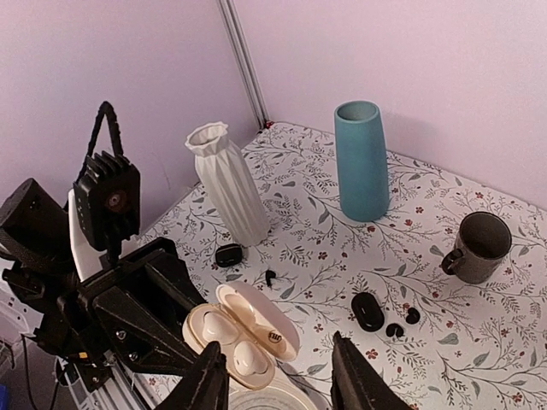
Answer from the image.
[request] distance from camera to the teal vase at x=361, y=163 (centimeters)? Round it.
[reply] 44 cm.
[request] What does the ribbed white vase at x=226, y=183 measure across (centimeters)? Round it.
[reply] 8 cm.
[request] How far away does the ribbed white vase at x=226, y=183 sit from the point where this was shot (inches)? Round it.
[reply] 18 in.
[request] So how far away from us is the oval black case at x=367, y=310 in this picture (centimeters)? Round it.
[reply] 40 cm.
